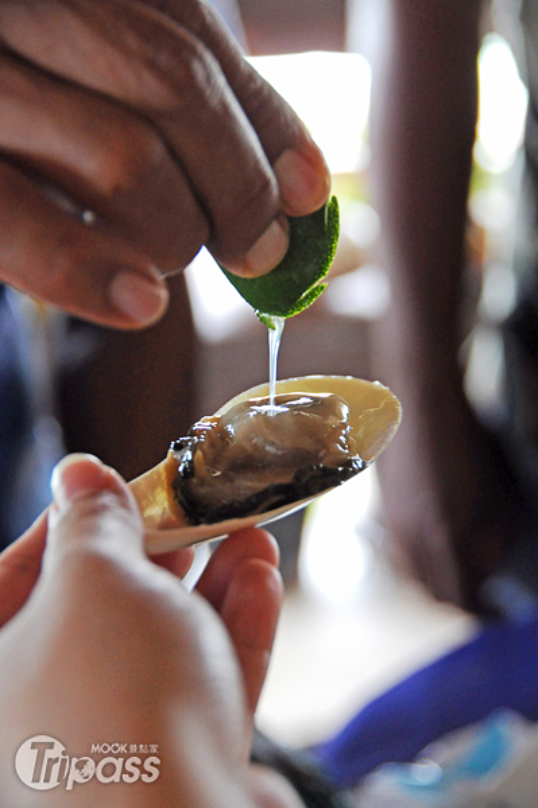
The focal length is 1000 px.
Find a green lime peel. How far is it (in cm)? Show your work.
Position in the image: (294, 267)
Opposite edges: (258, 315), (337, 202)
Size in the image = √((337 - 258)² + (315 - 202)²) = 138 px
Actual size ≈ 3.4 cm
Distance = focal length · actual size / size in the image = 1000 · 3.4 / 138 = 24.6 cm
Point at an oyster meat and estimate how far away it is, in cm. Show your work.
Position in the image: (264, 457)
Opposite edges: (143, 516), (391, 395)
Size in the image = √((391 - 143)² + (516 - 395)²) = 276 px
Actual size ≈ 7.9 cm
Distance = focal length · actual size / size in the image = 1000 · 7.9 / 276 = 28.6 cm
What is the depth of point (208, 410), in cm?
26.9
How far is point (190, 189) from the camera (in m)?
0.225
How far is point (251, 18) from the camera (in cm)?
24.6
